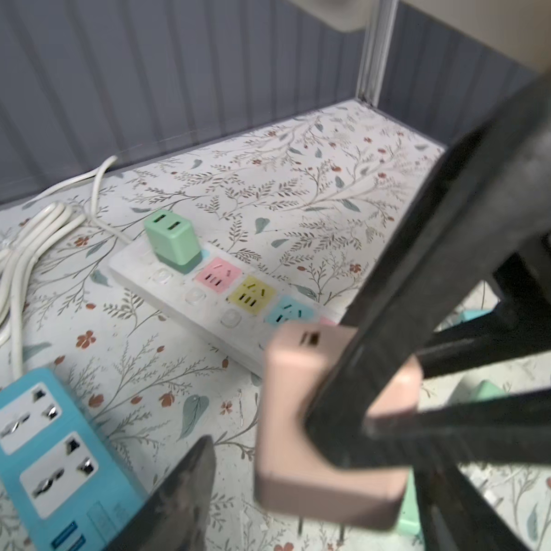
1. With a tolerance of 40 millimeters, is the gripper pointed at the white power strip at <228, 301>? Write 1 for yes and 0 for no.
0
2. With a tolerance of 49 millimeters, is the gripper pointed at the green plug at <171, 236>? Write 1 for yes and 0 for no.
0
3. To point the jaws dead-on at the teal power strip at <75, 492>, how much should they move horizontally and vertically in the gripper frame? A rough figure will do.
Left by 145 millimeters and down by 108 millimeters.
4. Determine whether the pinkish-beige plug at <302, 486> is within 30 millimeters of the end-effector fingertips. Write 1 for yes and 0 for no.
1
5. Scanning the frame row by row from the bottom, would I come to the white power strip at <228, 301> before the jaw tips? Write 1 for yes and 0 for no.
0.
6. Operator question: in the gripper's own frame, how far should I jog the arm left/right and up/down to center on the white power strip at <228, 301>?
Left by 75 millimeters and down by 60 millimeters.
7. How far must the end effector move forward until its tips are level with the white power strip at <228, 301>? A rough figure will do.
About 185 millimeters.
